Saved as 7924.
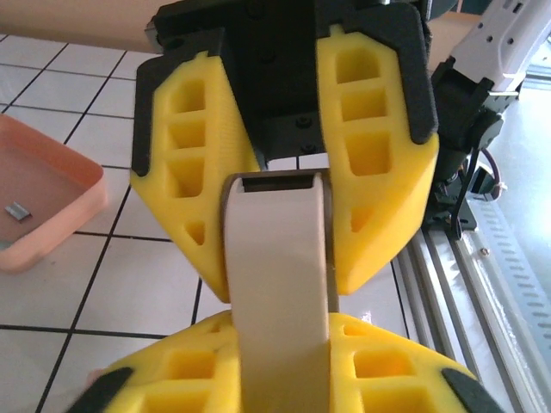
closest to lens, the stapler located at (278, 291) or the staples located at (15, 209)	The stapler
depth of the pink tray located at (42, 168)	0.395 meters
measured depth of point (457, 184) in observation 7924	0.439 meters
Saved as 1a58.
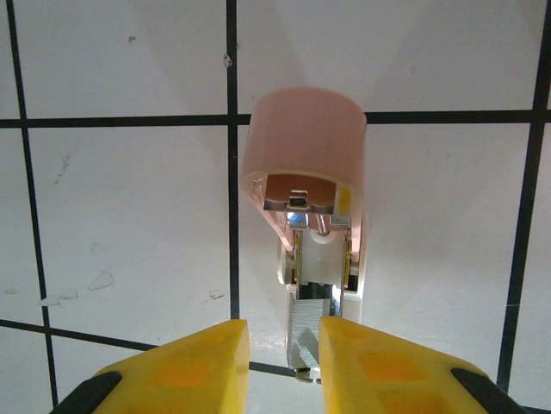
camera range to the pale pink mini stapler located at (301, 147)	0.052 meters
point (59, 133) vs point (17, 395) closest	Point (59, 133)
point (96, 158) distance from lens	0.145 meters
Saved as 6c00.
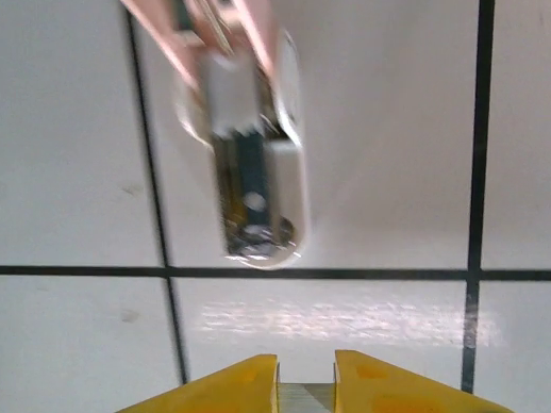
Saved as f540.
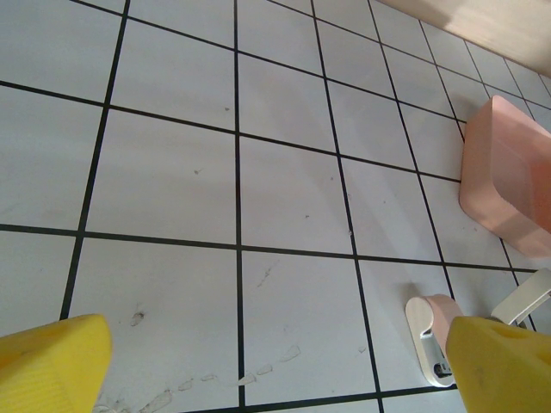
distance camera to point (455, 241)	0.337 meters
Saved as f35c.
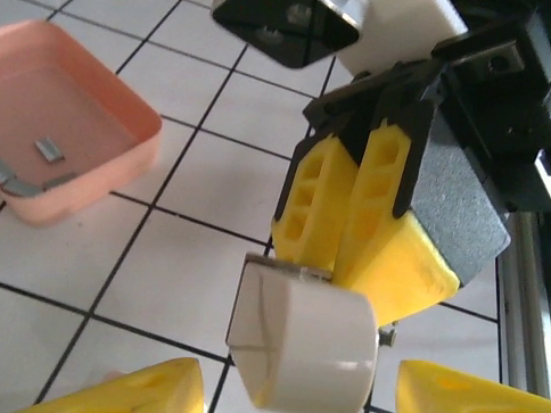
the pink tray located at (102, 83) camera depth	0.403 meters
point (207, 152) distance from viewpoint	0.415 meters
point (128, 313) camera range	0.313 meters
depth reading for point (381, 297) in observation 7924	0.339 meters
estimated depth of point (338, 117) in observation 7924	0.080 meters
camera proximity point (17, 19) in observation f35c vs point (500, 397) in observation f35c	Point (500, 397) in observation f35c
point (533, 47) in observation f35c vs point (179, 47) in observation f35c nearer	Point (533, 47) in observation f35c
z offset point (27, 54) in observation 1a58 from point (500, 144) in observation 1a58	0.038 meters
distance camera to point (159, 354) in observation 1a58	0.070 meters
